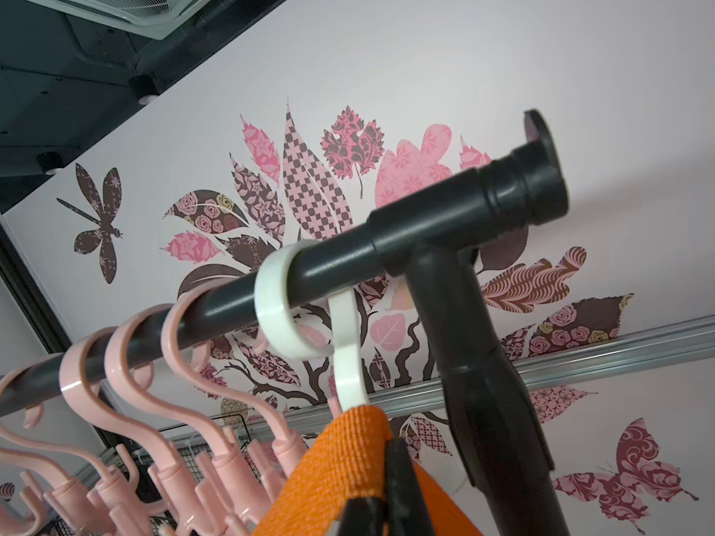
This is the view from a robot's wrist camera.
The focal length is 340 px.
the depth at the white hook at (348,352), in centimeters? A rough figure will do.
14cm

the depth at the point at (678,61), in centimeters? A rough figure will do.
33cm

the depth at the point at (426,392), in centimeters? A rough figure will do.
52cm

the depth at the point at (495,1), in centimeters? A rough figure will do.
36cm

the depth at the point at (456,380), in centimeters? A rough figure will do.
12cm

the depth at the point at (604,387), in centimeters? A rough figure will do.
46cm

